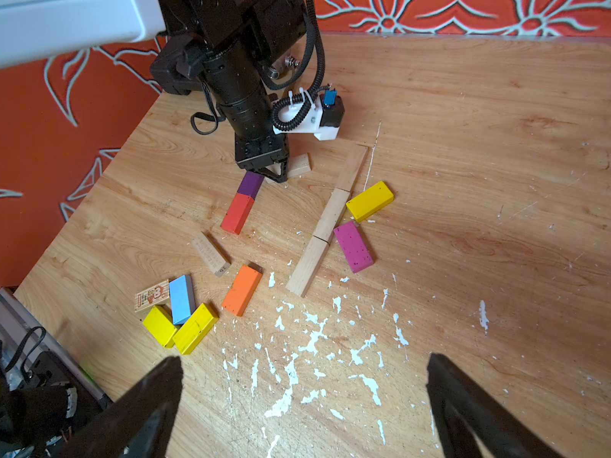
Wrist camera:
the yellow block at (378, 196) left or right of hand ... right
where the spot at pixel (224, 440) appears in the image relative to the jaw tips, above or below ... below
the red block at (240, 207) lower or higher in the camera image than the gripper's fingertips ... higher
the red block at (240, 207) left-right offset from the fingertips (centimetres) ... left 10.7
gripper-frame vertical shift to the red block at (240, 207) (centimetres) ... down 7.5
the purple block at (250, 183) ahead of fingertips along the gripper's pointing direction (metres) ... 0.344
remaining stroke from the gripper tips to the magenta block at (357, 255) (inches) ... 8.5
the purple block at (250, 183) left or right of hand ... left
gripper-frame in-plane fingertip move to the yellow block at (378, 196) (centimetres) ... right 9.8 / down 3.9
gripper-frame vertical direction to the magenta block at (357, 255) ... down
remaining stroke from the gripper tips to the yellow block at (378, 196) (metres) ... 0.272
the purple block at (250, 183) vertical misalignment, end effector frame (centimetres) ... down 4.7
